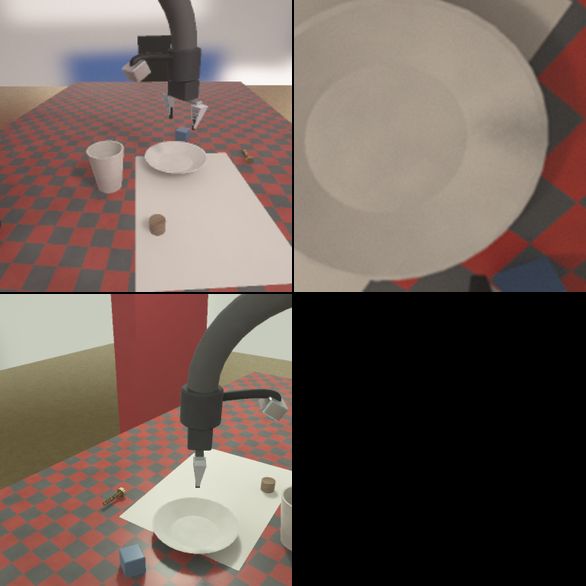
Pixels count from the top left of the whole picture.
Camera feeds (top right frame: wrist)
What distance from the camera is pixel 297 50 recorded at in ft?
0.659

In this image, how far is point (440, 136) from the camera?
0.248 m

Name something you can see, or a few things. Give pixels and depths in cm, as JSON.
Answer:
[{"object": "plate", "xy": [389, 137], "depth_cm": 24.3}]

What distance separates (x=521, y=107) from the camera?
232mm

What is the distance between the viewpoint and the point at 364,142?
242 millimetres
